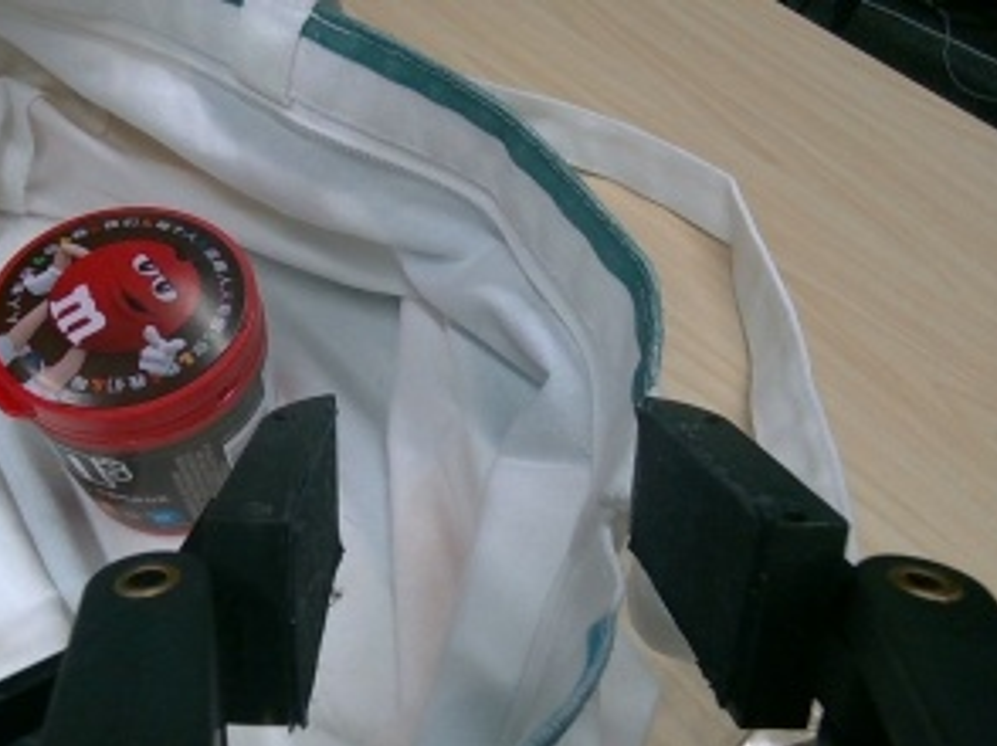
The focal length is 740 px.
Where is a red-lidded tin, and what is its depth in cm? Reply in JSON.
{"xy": [120, 323], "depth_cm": 17.1}
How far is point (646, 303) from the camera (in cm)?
15.6
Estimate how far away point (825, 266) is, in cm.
30.4
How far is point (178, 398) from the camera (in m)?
0.166
